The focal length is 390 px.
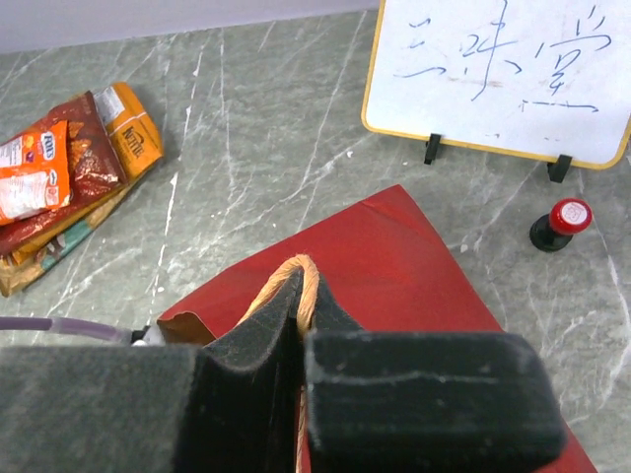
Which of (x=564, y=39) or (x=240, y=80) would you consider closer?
(x=564, y=39)

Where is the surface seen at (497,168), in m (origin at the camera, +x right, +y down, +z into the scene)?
(0.219, -0.082, 0.484)

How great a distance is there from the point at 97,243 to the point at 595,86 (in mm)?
670

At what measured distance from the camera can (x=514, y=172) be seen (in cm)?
47.8

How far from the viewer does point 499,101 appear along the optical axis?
450 millimetres

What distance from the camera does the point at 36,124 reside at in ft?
1.865

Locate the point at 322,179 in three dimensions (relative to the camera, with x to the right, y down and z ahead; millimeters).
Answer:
(0, -73, 526)

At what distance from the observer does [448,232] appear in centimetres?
47.2

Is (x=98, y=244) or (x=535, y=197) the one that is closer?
(x=535, y=197)

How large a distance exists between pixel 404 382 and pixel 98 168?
594 millimetres

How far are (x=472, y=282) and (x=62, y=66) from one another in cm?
78.6

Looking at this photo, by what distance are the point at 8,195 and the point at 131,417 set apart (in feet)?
2.067

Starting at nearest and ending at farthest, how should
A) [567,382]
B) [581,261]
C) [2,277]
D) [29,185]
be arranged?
[567,382] → [581,261] → [29,185] → [2,277]

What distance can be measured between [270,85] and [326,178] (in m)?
0.188

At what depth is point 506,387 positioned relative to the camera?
0.043m

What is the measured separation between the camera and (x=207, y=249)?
52.8 cm

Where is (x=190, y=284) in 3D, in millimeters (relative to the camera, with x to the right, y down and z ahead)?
(-177, 68, 517)

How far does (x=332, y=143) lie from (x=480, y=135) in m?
0.192

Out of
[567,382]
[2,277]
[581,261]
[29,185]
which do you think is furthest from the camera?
[2,277]

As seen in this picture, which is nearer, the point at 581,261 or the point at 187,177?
the point at 581,261

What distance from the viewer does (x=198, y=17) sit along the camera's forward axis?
64.5cm

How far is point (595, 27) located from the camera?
0.406 meters

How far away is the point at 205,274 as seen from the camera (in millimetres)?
517
